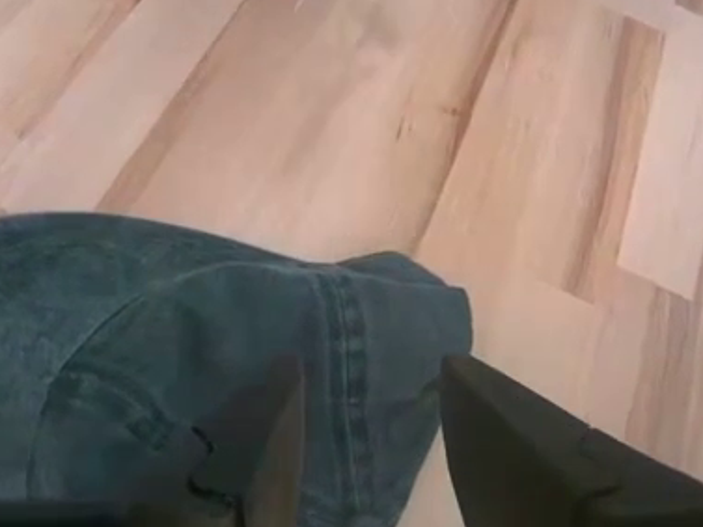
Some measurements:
Question: How big is the depth gap between pixel <698, 205> and pixel <114, 257>? Roughly is fine.
Answer: 101 millimeters

Question: Please compare pixel <502, 43> and pixel <137, 343> and say which is nearer to the camera.
Answer: Pixel <137, 343>

Question: Check: pixel <409, 17> nearer than 600 millimeters to camera?
Answer: Yes

Question: camera to pixel <153, 0> distance pls
Roughly is fine.
Answer: 318 millimeters

